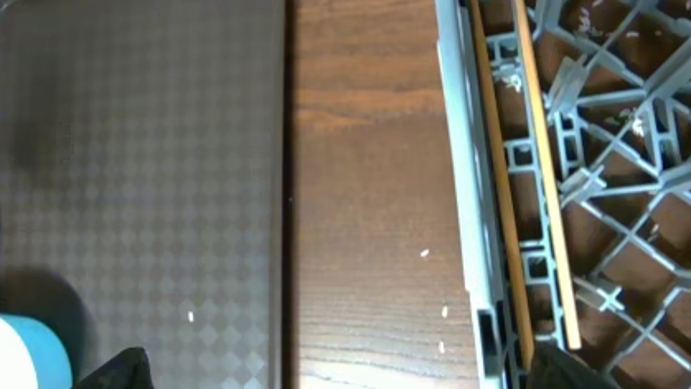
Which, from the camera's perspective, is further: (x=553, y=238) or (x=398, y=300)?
(x=398, y=300)

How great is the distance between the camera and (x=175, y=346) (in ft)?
1.277

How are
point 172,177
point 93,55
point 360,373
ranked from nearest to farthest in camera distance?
point 360,373 < point 172,177 < point 93,55

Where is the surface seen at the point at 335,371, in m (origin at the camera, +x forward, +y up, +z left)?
(0.356, -0.118, 0.007)

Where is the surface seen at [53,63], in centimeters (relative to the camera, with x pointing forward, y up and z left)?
(44.5, 11.0, 24.4)

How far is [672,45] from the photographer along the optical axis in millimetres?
310

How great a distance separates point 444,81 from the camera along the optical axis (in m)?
0.254

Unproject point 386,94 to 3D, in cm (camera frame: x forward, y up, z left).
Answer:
(36.4, 6.8, -2.8)

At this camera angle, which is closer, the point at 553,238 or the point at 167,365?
the point at 553,238

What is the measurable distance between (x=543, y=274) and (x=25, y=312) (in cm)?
39.6

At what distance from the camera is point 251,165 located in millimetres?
386

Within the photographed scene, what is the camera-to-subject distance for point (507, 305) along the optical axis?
302 millimetres

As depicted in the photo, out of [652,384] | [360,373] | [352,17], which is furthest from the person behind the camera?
[352,17]

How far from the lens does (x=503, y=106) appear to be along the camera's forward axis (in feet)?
1.096

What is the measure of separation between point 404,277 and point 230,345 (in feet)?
0.439

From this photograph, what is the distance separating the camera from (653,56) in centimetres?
31.5

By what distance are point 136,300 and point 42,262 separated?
3.73 inches

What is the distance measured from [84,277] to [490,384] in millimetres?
325

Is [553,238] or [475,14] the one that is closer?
[553,238]

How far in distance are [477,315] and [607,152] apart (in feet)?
0.436

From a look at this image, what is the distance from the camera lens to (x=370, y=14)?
372 mm

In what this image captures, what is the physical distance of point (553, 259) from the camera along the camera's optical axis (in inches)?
12.08

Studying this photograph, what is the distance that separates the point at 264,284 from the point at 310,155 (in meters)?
0.095
